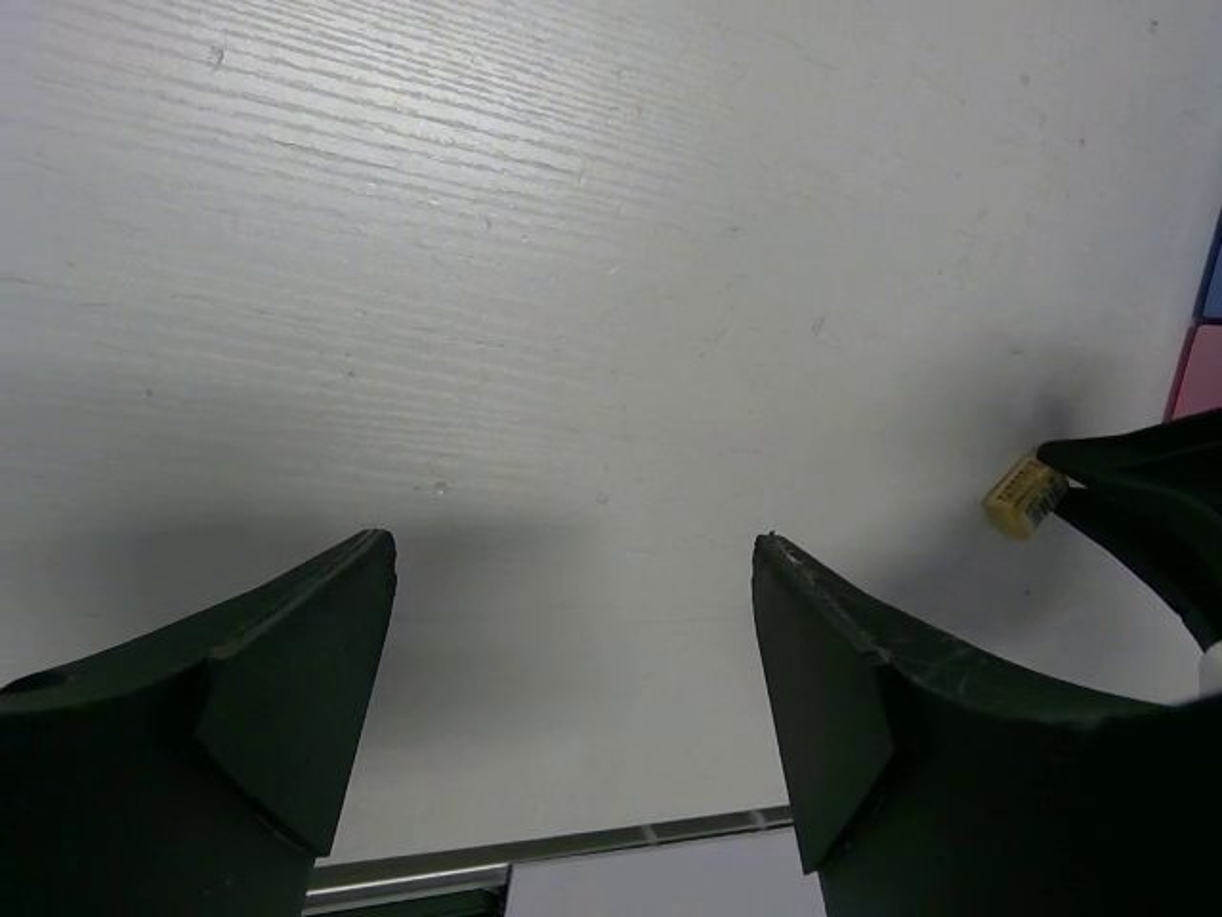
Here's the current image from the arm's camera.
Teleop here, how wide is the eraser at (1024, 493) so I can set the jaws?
3.3 cm
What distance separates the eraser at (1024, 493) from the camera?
31.4 cm
